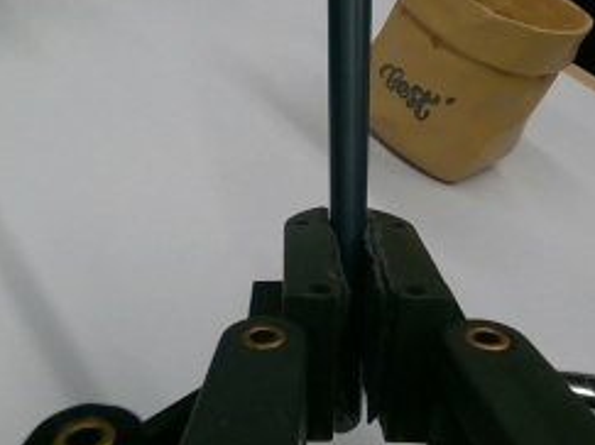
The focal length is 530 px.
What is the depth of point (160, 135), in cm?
21.9
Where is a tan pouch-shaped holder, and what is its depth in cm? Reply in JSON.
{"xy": [473, 47], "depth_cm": 20.4}
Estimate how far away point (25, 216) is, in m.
0.172
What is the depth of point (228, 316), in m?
0.164
